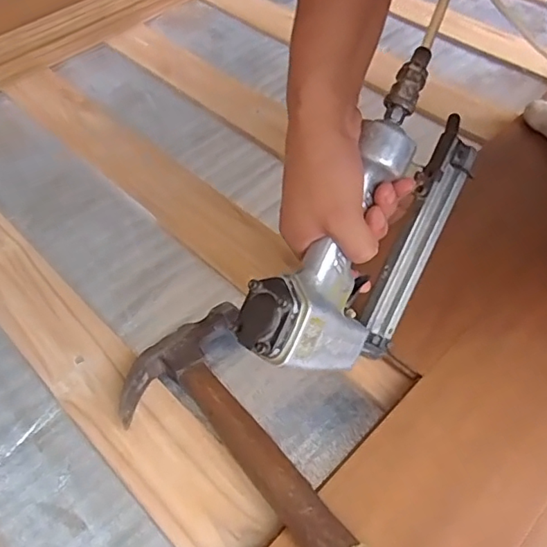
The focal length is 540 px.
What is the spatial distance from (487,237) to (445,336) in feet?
0.477

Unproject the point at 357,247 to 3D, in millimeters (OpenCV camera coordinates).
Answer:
(60, -18, 384)

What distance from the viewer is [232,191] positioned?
67.6 centimetres

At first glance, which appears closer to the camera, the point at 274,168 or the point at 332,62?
the point at 332,62

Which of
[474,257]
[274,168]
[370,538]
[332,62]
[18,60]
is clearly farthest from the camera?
[18,60]

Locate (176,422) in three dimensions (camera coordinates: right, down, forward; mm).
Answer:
(-86, 132, 479)

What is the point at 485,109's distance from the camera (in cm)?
77.0

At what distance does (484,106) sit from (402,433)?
0.528m

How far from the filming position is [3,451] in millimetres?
470

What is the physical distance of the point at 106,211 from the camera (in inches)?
25.71

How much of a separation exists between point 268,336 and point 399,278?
15.3 centimetres

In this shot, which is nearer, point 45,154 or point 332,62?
point 332,62

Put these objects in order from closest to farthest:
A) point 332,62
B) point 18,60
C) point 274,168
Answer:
point 332,62, point 274,168, point 18,60

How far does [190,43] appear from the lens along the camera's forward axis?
893mm

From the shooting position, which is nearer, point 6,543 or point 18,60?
point 6,543

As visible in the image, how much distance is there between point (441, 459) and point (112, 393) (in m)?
0.292

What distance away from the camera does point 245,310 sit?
1.330ft

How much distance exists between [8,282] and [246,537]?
361 mm

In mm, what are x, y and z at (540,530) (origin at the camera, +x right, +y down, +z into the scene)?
(202, 194, 408)

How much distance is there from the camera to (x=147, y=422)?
47.7 cm

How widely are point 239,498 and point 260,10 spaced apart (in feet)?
2.706

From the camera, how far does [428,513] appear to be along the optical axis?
0.414 m

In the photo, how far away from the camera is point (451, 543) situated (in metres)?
0.400
